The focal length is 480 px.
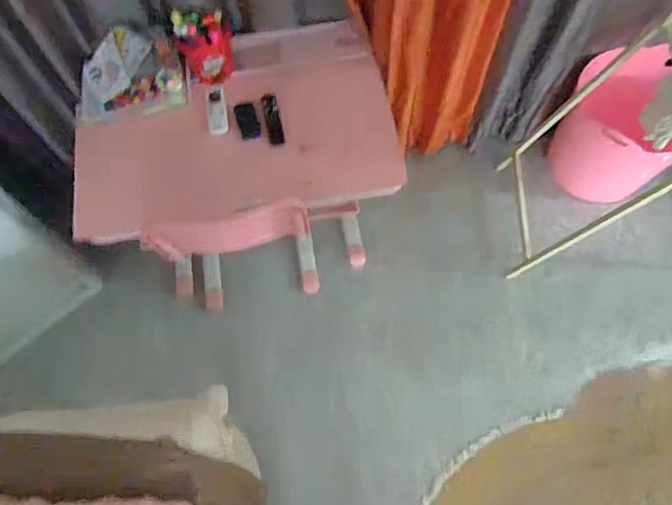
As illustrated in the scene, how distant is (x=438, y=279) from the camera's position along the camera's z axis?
66.37 inches

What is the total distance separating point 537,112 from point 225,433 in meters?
1.437

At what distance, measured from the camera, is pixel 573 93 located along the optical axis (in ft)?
5.254

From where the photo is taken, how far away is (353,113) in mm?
1234

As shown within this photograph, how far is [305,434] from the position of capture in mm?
1519

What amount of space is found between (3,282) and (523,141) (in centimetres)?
179.0

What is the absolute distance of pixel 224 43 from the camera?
3.949ft

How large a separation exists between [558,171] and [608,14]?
0.586 m

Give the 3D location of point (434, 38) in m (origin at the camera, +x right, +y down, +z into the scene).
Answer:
(0.282, -0.611, 1.400)

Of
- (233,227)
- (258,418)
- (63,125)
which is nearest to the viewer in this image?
(233,227)

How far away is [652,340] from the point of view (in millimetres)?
1659

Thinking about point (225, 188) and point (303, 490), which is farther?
point (303, 490)

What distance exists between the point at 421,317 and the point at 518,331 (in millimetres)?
319

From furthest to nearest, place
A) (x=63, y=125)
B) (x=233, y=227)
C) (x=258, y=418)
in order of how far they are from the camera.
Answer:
(x=258, y=418) > (x=63, y=125) > (x=233, y=227)

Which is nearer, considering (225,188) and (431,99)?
(225,188)

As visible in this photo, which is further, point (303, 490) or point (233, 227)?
point (303, 490)

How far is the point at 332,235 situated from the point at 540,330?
76.2cm

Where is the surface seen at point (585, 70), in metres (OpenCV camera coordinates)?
(0.774, -0.565, 1.526)

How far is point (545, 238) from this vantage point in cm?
176.4

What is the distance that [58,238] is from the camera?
1486 mm

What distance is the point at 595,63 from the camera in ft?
4.897

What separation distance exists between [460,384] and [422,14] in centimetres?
105.0

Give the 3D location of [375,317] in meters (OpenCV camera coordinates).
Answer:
(0.131, 0.219, 1.610)
